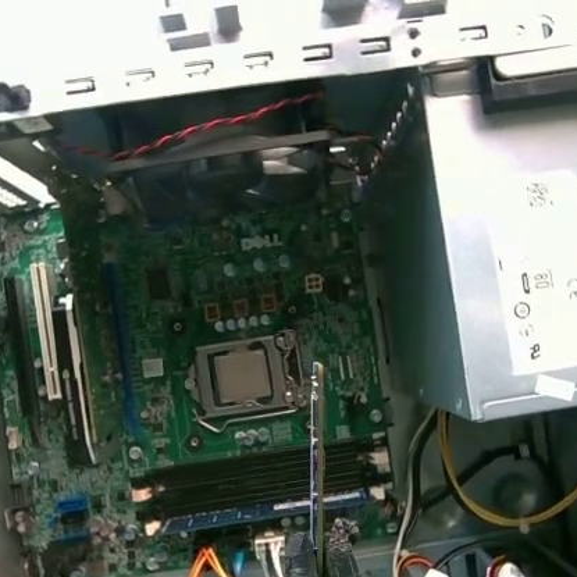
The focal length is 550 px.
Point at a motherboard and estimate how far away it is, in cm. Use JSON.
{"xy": [160, 346], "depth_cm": 35.6}
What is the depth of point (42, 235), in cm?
35.6
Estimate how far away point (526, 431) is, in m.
0.370
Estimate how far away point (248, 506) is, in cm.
34.4
